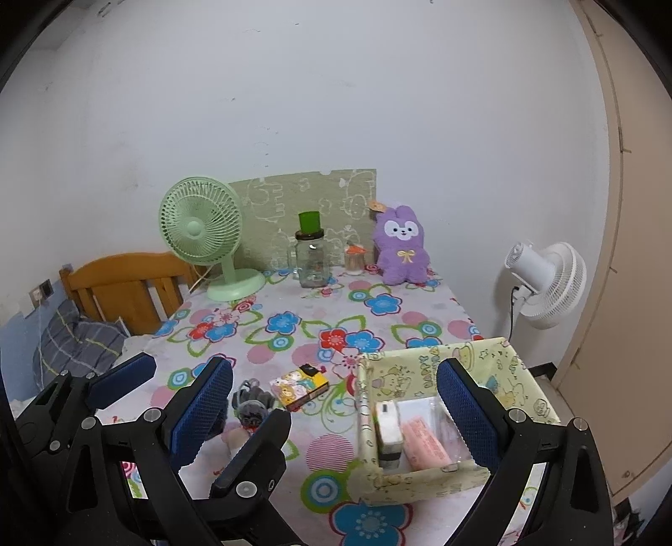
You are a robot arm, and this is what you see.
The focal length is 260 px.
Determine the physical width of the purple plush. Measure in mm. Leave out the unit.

121

